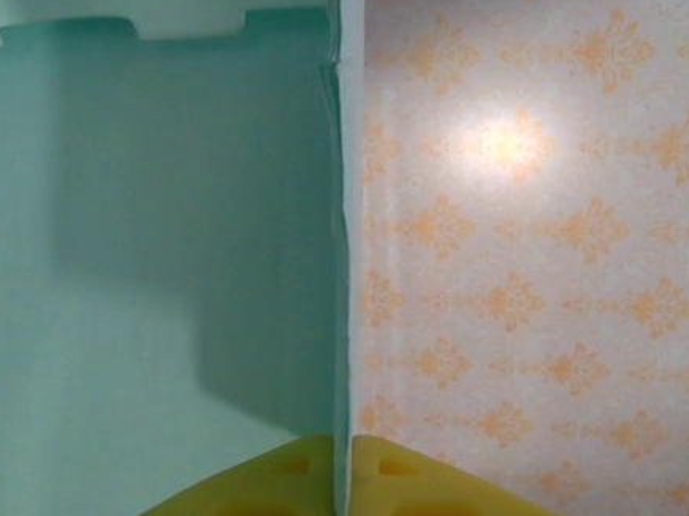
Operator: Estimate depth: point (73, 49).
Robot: Around 11.4 centimetres.
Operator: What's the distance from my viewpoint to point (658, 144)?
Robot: Around 46.7 centimetres.
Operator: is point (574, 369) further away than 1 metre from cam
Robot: Nope.
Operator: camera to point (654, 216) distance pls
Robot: Around 49.4 centimetres.
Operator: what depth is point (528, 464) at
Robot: Around 63.7 centimetres.
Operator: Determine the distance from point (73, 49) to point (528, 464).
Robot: Around 62.6 centimetres.
